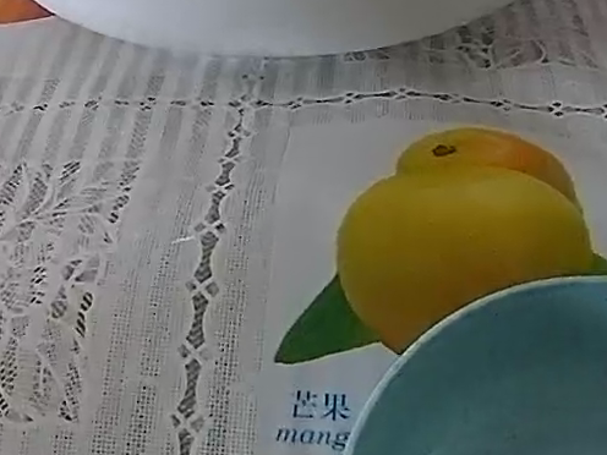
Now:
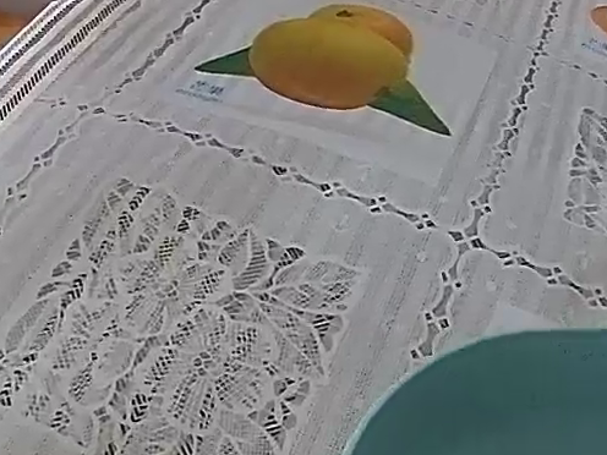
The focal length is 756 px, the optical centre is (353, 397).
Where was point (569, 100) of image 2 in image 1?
out of view
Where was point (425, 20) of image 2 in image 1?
out of view
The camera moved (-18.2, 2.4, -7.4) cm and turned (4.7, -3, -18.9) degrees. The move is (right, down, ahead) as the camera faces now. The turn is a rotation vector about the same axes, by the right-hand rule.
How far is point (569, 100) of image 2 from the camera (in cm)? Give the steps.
Match in image 1: out of view, so can't triangulate
Estimated depth ≈ 26.1 cm
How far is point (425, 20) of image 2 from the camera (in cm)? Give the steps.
Match in image 1: out of view, so can't triangulate
Estimated depth ≈ 27.1 cm
